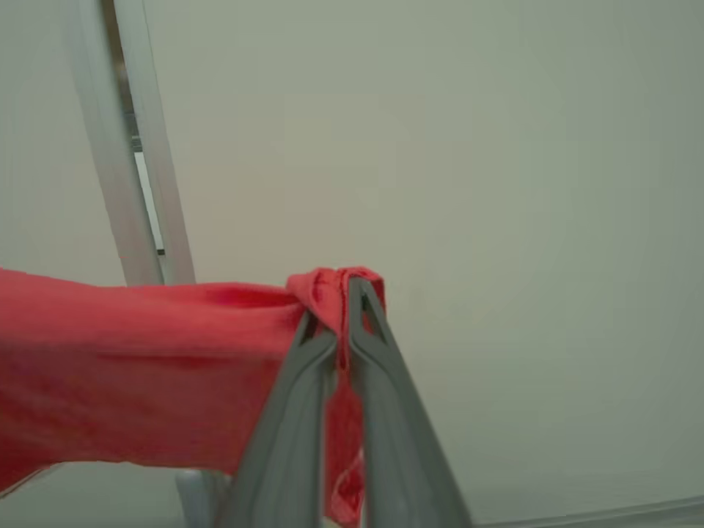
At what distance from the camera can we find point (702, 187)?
0.429 metres

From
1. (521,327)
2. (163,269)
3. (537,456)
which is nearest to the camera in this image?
(163,269)

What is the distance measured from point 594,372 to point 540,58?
1.301 ft

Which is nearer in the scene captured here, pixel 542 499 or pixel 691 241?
pixel 691 241

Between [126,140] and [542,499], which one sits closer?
[126,140]

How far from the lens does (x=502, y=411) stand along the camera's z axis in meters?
0.505

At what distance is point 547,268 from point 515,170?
12.6 cm

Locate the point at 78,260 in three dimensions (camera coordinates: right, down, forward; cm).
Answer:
(-32.0, -0.4, 40.3)

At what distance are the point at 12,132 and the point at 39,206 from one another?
0.081 metres

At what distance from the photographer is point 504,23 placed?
0.365 meters

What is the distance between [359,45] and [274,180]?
0.161 meters

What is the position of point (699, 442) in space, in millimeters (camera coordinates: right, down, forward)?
(521, 268, 548)

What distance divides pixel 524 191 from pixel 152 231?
1.393 feet

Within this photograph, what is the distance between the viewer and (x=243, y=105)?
37.0cm

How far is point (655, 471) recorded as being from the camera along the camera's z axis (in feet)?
1.833

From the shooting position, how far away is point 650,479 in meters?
0.565

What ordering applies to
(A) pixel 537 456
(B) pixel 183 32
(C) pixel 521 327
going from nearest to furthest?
(B) pixel 183 32 < (C) pixel 521 327 < (A) pixel 537 456

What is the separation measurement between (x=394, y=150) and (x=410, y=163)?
22 millimetres

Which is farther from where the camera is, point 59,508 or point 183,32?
point 59,508

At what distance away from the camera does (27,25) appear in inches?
12.87

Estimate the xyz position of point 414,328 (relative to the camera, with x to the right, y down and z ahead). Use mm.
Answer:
(78, 81, 458)

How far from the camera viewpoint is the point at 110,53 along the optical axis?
349 millimetres

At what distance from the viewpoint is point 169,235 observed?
0.404 metres
